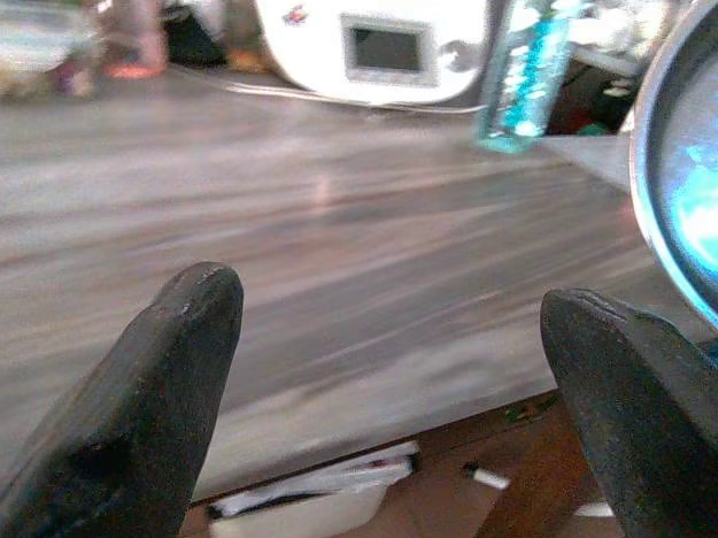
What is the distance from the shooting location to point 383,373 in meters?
0.215

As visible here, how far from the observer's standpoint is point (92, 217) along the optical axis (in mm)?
284

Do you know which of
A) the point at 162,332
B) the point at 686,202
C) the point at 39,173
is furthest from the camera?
the point at 39,173

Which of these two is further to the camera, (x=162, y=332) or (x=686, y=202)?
(x=686, y=202)

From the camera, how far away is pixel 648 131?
16.2cm

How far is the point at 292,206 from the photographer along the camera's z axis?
0.327 metres

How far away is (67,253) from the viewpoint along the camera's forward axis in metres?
0.253

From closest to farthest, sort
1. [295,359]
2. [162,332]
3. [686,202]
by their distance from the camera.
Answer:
[162,332] < [686,202] < [295,359]

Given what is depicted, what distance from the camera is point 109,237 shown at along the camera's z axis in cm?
27.0

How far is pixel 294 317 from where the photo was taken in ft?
0.773

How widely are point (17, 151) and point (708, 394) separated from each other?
16.68 inches

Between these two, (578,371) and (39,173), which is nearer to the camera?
(578,371)

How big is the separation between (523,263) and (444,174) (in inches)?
5.41

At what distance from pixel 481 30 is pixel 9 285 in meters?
0.560

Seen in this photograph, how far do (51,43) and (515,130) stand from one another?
17.16 inches

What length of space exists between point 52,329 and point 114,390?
0.181 m

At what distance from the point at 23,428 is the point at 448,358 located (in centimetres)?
17.6

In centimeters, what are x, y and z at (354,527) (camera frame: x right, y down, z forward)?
(-0.8, 46.1, 83.1)

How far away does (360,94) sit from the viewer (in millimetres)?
525

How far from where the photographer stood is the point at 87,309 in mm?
221

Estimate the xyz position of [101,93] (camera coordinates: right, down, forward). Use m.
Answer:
(-0.255, -0.174, 0.461)

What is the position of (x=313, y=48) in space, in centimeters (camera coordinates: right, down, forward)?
(-5.0, -23.8, 50.2)

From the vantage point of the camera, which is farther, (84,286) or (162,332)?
(84,286)
